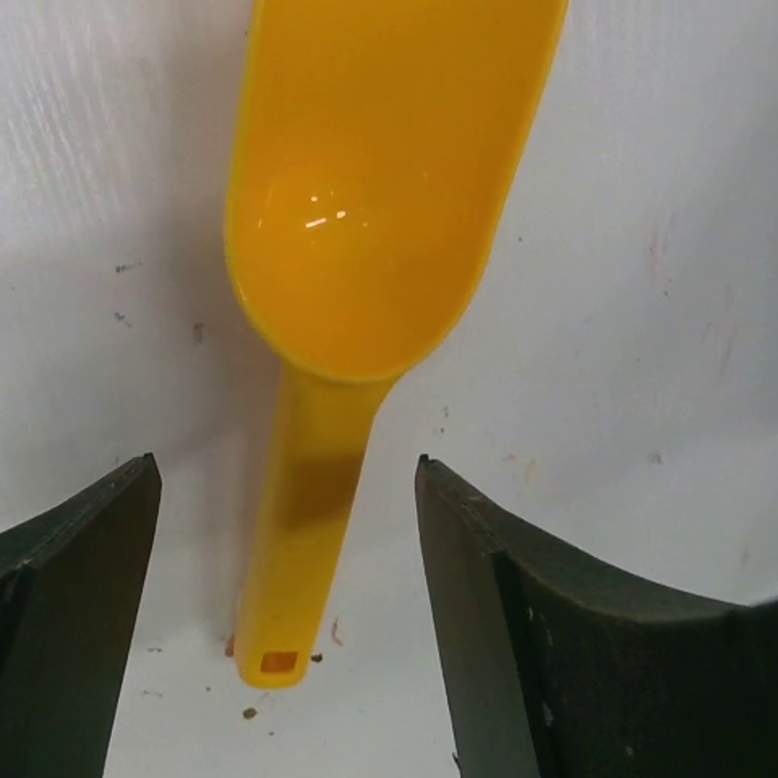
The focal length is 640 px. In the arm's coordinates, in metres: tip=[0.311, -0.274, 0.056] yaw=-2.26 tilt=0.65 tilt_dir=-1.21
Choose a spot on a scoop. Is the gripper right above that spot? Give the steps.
Scoop: at (386, 114)
Where the gripper would land: (286, 476)
Gap right in the image ~ 0.017 m
Gap up in the image ~ 0.078 m
Image right, in the arm's axes = (cos(yaw), sin(yaw)) = (cos(-2.26), sin(-2.26)) = (-0.636, -0.772)
Image up, in the arm's axes = (-sin(yaw), cos(yaw)) = (0.772, -0.636)
Move = gap right * image right + gap up * image up = 0.017 * (-0.636, -0.772) + 0.078 * (0.772, -0.636) = (0.049, -0.063) m
Target = tip + move = (0.311, -0.274) + (0.049, -0.063) = (0.360, -0.337) m
Distance to move = sqrt(0.049**2 + (-0.063)**2) = 0.080 m
Lined up (within 0.02 m)? 0.080 >= 0.02, so no
